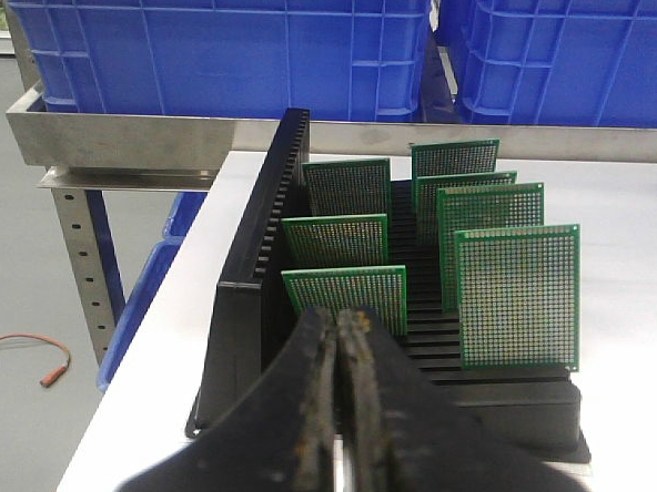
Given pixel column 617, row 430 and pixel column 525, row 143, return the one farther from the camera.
My answer is pixel column 525, row 143.
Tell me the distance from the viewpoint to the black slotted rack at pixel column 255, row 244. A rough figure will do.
I'd estimate 277 mm.
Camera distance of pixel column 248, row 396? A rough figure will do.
Somewhere near 85 mm.
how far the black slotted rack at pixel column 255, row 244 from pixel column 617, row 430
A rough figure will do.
Estimated: 218 mm.
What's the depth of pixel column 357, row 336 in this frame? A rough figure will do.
It's roughly 109 mm from the lens.
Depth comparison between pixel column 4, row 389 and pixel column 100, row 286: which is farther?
Pixel column 4, row 389 is the farther one.
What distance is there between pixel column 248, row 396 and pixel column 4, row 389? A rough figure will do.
Just about 1459 mm.
